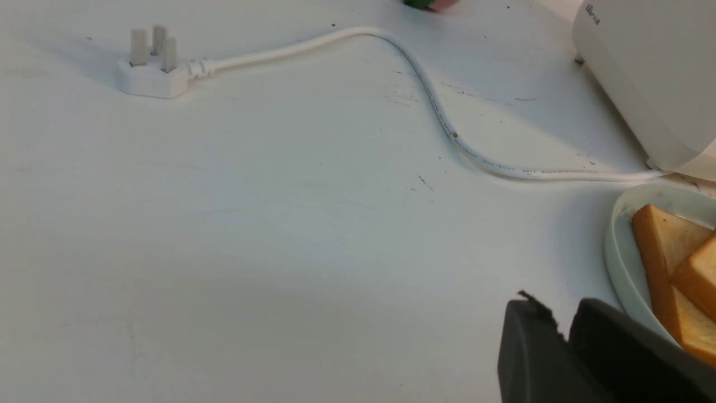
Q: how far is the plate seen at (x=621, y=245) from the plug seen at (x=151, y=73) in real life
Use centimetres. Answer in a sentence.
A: distance from the plug seen at (x=151, y=73) to the plate seen at (x=621, y=245) is roughly 31.3 centimeters
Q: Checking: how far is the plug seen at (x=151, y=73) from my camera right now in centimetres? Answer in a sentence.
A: The plug seen at (x=151, y=73) has a depth from the camera of 29.0 centimeters.
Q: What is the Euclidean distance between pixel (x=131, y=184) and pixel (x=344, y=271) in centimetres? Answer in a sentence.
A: The vector from pixel (x=131, y=184) to pixel (x=344, y=271) has a length of 11.2 centimeters.
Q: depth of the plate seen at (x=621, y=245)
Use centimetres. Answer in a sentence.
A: The distance between the lens and the plate seen at (x=621, y=245) is 33.7 centimeters.
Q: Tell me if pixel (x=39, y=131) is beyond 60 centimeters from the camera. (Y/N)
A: N.
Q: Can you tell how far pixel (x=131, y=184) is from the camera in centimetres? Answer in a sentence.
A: Pixel (x=131, y=184) appears at a camera distance of 24.7 centimeters.
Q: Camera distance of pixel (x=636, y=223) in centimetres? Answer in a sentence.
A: Pixel (x=636, y=223) appears at a camera distance of 35.1 centimeters.
